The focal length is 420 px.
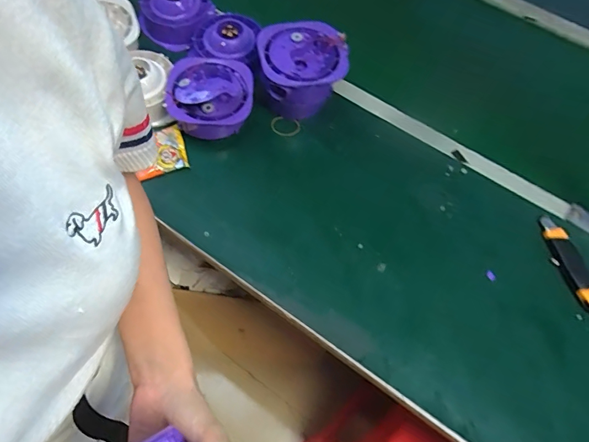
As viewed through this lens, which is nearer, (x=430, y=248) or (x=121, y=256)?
(x=121, y=256)

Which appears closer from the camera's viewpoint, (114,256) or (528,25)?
(114,256)

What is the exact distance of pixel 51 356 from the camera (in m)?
0.21

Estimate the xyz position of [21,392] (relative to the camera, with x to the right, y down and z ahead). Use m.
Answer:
(-0.142, 0.089, 0.202)

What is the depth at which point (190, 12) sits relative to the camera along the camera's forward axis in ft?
2.52

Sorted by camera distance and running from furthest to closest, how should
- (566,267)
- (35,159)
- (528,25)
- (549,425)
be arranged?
(528,25) > (566,267) > (549,425) > (35,159)

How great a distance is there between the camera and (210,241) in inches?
24.66

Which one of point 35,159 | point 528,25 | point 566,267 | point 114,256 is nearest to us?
point 35,159

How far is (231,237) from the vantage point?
2.077 feet

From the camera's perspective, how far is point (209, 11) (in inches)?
30.56

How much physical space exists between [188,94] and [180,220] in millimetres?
198

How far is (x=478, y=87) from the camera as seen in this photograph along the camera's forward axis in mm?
1187

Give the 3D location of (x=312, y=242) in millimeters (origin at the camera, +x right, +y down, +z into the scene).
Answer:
(25, 33, 659)

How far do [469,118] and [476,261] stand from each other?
0.73 metres

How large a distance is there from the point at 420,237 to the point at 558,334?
227 mm

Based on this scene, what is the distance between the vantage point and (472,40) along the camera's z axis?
1.06m

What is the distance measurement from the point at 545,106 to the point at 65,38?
1.16m

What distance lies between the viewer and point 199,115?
64.6cm

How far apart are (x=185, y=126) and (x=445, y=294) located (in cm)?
47.9

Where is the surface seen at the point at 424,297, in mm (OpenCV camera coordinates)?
(188, 112, 651)

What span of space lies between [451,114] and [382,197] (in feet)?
2.40

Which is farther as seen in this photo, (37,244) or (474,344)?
(474,344)

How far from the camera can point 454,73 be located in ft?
3.85
